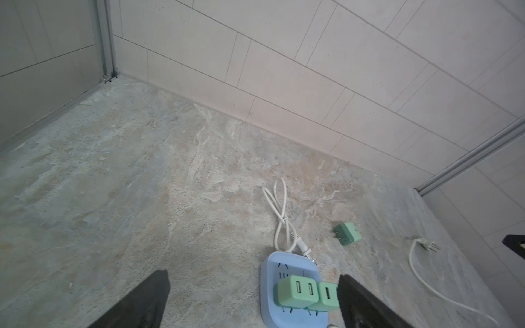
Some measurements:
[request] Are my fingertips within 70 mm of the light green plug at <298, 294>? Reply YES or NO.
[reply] NO
